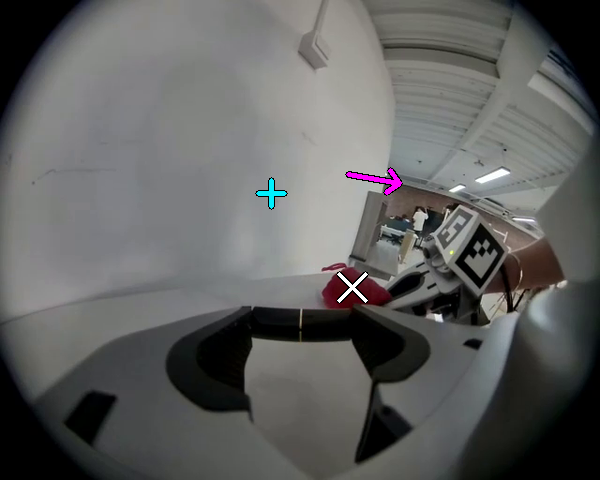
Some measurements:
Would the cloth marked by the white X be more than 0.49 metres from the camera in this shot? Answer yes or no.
no
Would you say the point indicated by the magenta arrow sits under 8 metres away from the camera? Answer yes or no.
yes
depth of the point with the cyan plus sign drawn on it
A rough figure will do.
approximately 0.32 metres
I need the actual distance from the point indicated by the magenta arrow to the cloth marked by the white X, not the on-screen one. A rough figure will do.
approximately 5.76 metres
